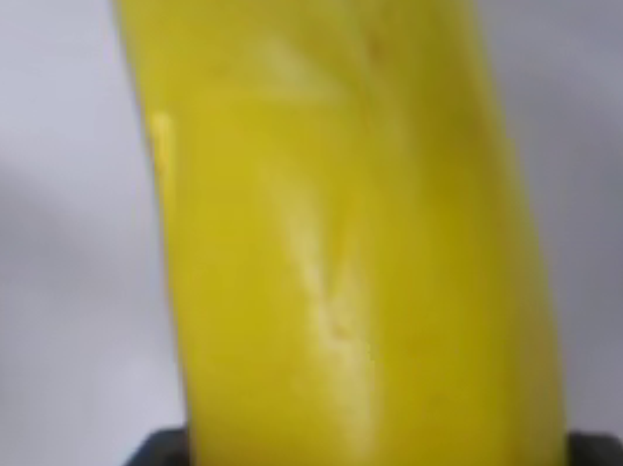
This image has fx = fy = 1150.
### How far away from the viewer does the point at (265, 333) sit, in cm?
approx. 9.6 cm

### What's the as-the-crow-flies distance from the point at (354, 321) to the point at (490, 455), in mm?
approx. 16 mm

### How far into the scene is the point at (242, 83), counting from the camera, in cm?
approx. 9.7 cm

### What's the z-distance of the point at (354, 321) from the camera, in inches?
approx. 3.6 in

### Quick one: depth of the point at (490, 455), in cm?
approx. 9.4 cm

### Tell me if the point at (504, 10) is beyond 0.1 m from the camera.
yep

